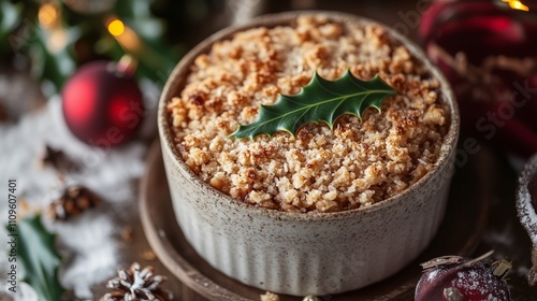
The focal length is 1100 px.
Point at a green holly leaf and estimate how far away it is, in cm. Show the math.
Location: (317, 104)
Edge pixels: (231, 134), (388, 85)
Size in pixels = sqrt((388 - 231)^2 + (134 - 85)^2) = 164 px
Physical size ≈ 7.1 cm
Depth = focal length * physical size / size in pixels = 1100 * 7.1 / 164 = 47.6 cm
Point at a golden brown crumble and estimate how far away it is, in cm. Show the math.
Location: (314, 145)
Edge pixels: (170, 113), (449, 122)
Size in pixels = sqrt((449 - 170)^2 + (122 - 113)^2) = 279 px
Physical size ≈ 12.0 cm
Depth = focal length * physical size / size in pixels = 1100 * 12.0 / 279 = 47.3 cm
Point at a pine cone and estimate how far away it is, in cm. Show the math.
Location: (72, 203)
Edge pixels: (48, 213), (95, 195)
Size in pixels = sqrt((95 - 48)^2 + (213 - 195)^2) = 50 px
Physical size ≈ 2.4 cm
Depth = focal length * physical size / size in pixels = 1100 * 2.4 / 50 = 52.8 cm
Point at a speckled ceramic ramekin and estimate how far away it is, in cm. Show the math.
Location: (295, 233)
Edge pixels: (171, 190), (435, 231)
Size in pixels = sqrt((435 - 171)^2 + (231 - 190)^2) = 267 px
Physical size ≈ 11.3 cm
Depth = focal length * physical size / size in pixels = 1100 * 11.3 / 267 = 46.6 cm
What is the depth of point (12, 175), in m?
0.552
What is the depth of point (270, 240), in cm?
45.8
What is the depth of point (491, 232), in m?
0.508
